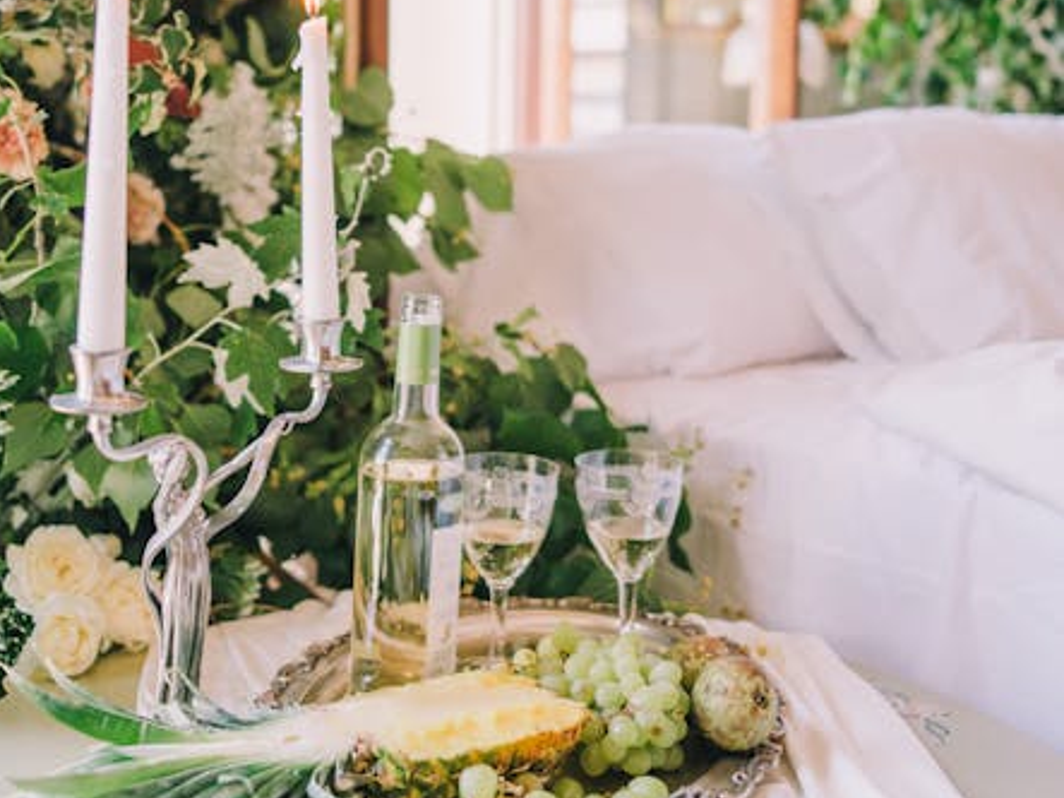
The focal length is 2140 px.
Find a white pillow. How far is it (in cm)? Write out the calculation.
Pixel: (647, 255)
Endpoints: (479, 236), (796, 270)
Apparent size = √((796 - 479)² + (270 - 236)²) = 319 px
Physical size ≈ 42.5 cm
Depth = focal length × physical size / apparent size = 2140 × 42.5 / 319 = 285.1 cm
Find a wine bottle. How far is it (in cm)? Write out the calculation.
Pixel: (409, 522)
Endpoints: (399, 681), (423, 296)
Apparent size = √((423 - 399)² + (681 - 296)²) = 386 px
Physical size ≈ 30.4 cm
Depth = focal length × physical size / apparent size = 2140 × 30.4 / 386 = 168.5 cm
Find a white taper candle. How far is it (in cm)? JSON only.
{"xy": [106, 159], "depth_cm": 143.0}
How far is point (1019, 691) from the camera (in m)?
2.232
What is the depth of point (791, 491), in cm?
243.0
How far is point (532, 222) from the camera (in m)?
2.797
